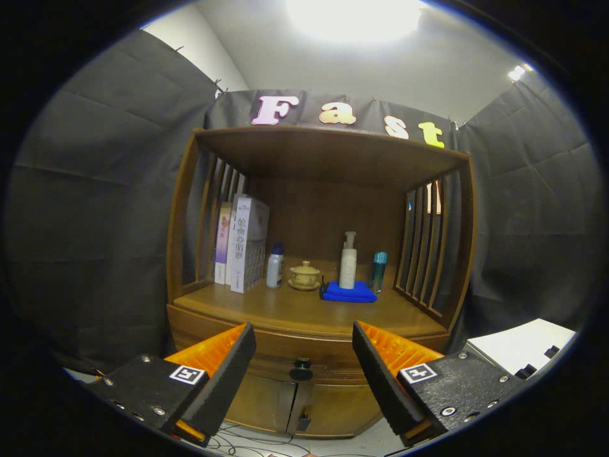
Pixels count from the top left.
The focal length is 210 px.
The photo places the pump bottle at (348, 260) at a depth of 55 cm.
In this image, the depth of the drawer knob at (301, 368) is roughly 26 cm.
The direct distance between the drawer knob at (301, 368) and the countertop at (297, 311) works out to 14 cm.
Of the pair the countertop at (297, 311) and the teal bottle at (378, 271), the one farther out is the teal bottle.
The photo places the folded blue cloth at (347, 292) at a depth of 48 cm.
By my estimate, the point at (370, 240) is 64 cm from the camera.
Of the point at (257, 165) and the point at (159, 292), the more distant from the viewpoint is the point at (159, 292).
